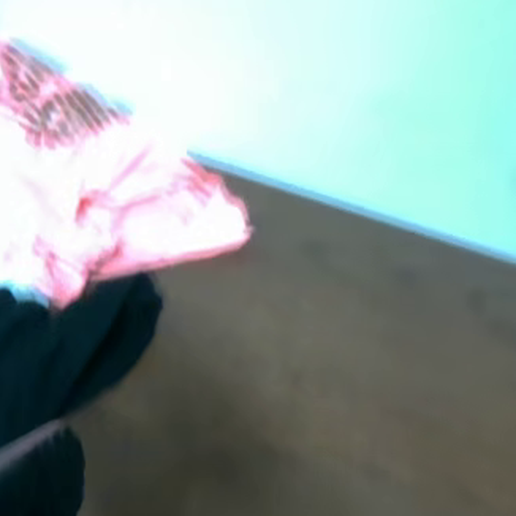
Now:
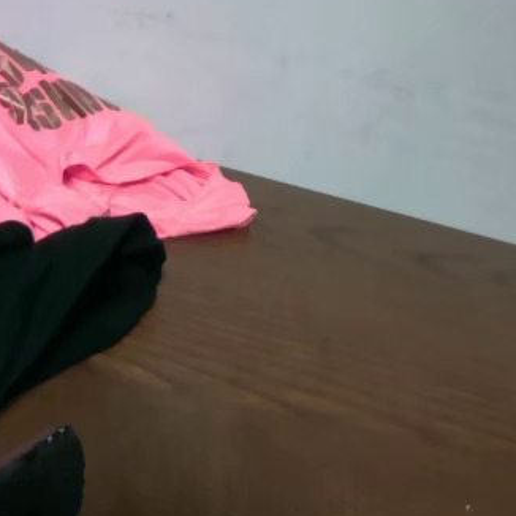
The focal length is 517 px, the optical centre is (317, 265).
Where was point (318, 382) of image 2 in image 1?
[286, 418]
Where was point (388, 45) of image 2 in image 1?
[389, 72]
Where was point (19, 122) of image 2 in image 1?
[37, 144]
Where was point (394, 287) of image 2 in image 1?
[371, 312]
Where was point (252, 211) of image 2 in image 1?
[247, 234]
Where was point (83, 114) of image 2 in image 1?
[95, 131]
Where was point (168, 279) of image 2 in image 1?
[167, 311]
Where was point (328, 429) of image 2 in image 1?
[288, 465]
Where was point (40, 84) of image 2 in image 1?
[55, 97]
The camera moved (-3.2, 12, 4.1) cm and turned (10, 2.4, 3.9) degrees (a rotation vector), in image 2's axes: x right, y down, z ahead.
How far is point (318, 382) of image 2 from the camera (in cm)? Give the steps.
Same point in image 1: (286, 418)
Lens distortion: small
Corrected for the turn = (286, 418) rotated by (-10, -2.4, -3.9) degrees = (276, 526)
Parallax in y = 526 - 382 = 144 px
Pixels from centre = 526 - 265 = 261 px
Depth = (focal length * move down - pixels from centre * move ahead) / parallax = (517 * 12 - 261 * 4.1) / 144 = (6204 - 1070.1) / 144 = 5133.9 / 144 = 35.7 cm
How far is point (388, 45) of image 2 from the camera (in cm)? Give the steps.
Same point in image 1: (389, 72)
Lens distortion: small
Corrected for the turn = (389, 72) rotated by (-10, -2.4, -3.9) degrees = (354, 167)
Parallax in y = 167 - 45 = 122 px
Pixels from centre = 167 - 265 = -98 px
Depth = (focal length * move down - pixels from centre * move ahead) / parallax = (517 * 12 - (-98) * 4.1) / 122 = (6204 - (-401.8)) / 122 = 6605.8 / 122 = 54.1 cm
